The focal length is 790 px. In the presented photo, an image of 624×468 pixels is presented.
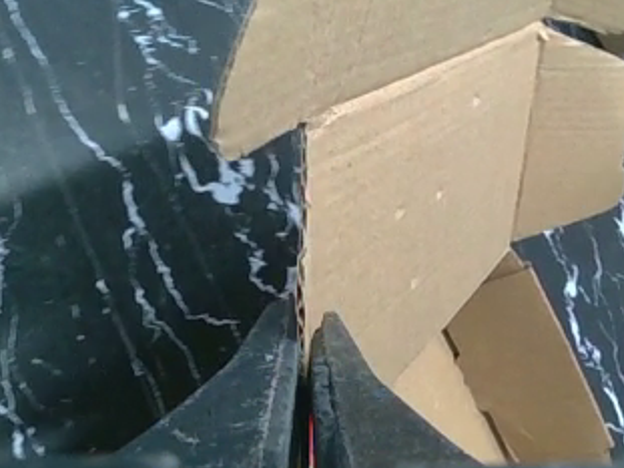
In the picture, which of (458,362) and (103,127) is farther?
(458,362)

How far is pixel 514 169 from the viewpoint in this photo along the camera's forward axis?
226 mm

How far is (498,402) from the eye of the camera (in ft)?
1.15

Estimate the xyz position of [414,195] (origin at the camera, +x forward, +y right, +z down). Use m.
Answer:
(0.187, 0.024, -0.009)

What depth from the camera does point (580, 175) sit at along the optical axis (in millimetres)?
262

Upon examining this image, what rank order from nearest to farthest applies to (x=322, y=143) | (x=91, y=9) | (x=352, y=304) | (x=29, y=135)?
(x=322, y=143)
(x=352, y=304)
(x=29, y=135)
(x=91, y=9)

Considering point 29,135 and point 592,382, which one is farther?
point 592,382

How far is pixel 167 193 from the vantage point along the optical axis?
0.927ft

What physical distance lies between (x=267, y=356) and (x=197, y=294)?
6.61 inches

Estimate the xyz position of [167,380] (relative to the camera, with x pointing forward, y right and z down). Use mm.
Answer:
(265, -49, 49)

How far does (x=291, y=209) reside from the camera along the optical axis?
0.32 m

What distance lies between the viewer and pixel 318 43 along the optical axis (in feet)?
0.44

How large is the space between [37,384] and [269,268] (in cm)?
10.0

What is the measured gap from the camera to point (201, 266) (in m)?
0.28

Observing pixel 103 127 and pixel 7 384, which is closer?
pixel 7 384

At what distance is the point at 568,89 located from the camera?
0.748 ft

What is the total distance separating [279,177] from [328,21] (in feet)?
0.61

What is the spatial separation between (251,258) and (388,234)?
0.407 ft

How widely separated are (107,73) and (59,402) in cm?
11.5

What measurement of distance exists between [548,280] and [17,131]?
0.28 m

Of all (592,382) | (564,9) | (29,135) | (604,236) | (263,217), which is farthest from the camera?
(604,236)

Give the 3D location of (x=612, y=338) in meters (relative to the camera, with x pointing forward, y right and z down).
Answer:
(0.451, 0.173, 0.060)

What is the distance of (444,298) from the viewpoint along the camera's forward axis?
0.734 feet
